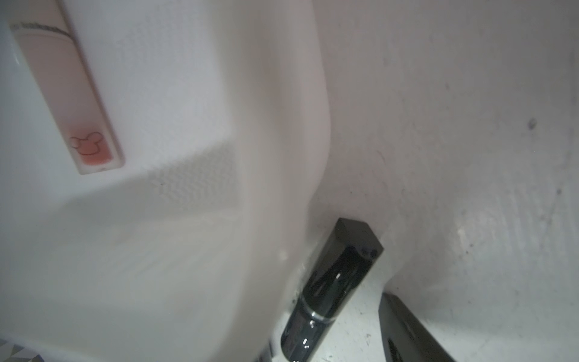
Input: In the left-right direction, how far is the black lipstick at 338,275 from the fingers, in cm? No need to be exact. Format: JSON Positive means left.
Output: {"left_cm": -1}
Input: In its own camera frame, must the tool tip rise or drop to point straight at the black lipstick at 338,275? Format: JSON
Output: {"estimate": "up"}
